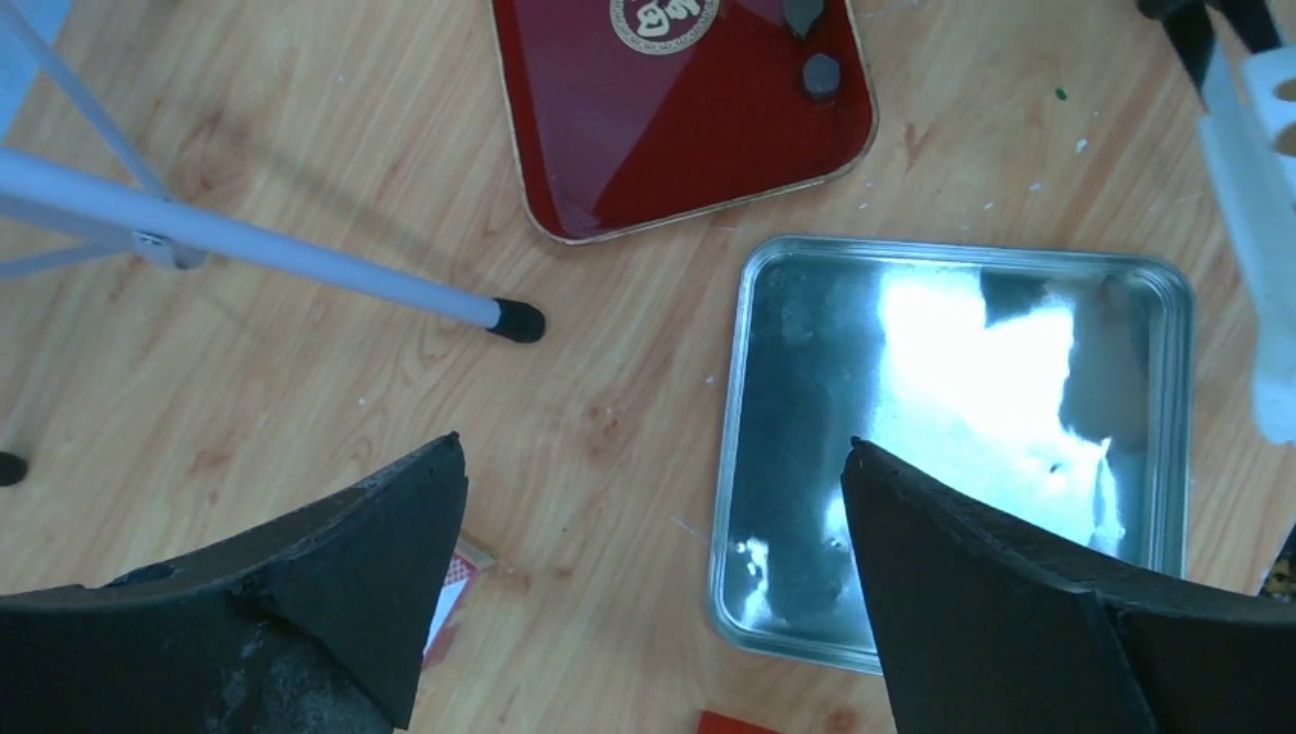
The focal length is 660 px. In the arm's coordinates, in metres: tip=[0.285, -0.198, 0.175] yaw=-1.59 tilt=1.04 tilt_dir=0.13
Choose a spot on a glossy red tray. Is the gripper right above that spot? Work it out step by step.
Glossy red tray: pixel (673, 126)
Spot straight below the gripper: (736, 456)
Offset right in the picture ≈ -0.030 m
Offset up in the picture ≈ 0.160 m
Picture right, in the arm's axes = (cos(yaw), sin(yaw)) = (cos(-1.59), sin(-1.59)) = (-0.019, -1.000)
Picture up, in the arm's axes = (-sin(yaw), cos(yaw)) = (1.000, -0.019)
Move = offset right · picture right + offset up · picture up = -0.030 · (-0.019, -1.000) + 0.160 · (1.000, -0.019) = (0.161, 0.027) m
Goal = tip + move = (0.285, -0.198) + (0.161, 0.027) = (0.446, -0.171) m
Distance to move = √(0.161² + 0.027²) = 0.163 m
Lined up (within 0.02 m)? 0.163 ≥ 0.02, so no
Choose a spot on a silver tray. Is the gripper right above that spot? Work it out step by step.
Silver tray: pixel (988, 358)
Spot straight below the gripper: (736, 456)
Offset right in the picture ≈ 0.110 m
Offset up in the picture ≈ 0.043 m
Picture right, in the arm's axes = (cos(yaw), sin(yaw)) = (cos(-1.59), sin(-1.59)) = (-0.019, -1.000)
Picture up, in the arm's axes = (-sin(yaw), cos(yaw)) = (1.000, -0.019)
Move = offset right · picture right + offset up · picture up = 0.110 · (-0.019, -1.000) + 0.043 · (1.000, -0.019) = (0.041, -0.111) m
Goal = tip + move = (0.285, -0.198) + (0.041, -0.111) = (0.326, -0.309) m
Distance to move = √(0.041² + (-0.111)²) = 0.118 m
Lined up (within 0.02 m)? 0.118 ≥ 0.02, so no
